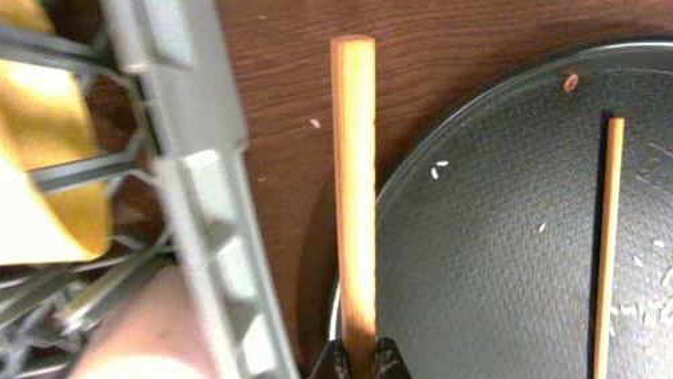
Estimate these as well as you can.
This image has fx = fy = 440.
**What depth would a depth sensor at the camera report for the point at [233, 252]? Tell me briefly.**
0.206 m.

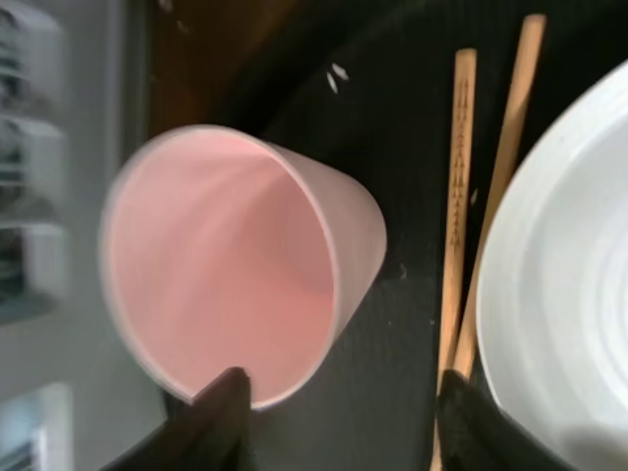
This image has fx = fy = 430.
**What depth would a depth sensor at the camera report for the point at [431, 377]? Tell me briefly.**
0.180 m.

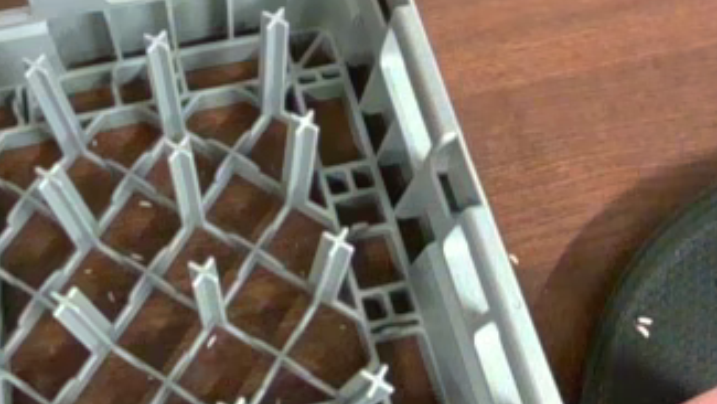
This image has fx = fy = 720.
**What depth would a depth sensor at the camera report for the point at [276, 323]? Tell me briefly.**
0.347 m.

